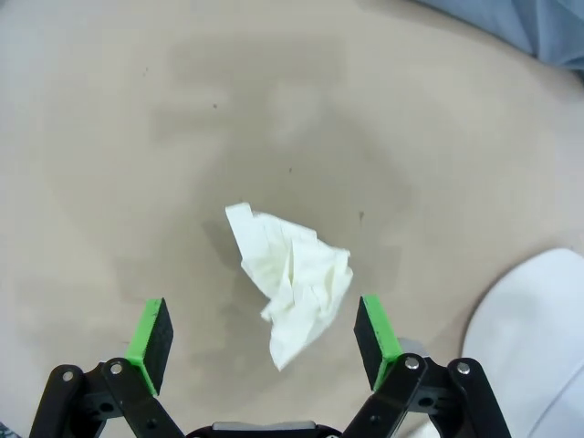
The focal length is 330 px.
Operator: Measured from the camera, is the spot at (290, 390) farther than the spot at (226, 26)?
Robot: Yes.
Operator: Need depth of the spot at (52, 307) from the camera.
Robot: 6.4 inches.
Operator: i need the depth for the spot at (339, 182)
Robot: 6.3 inches.
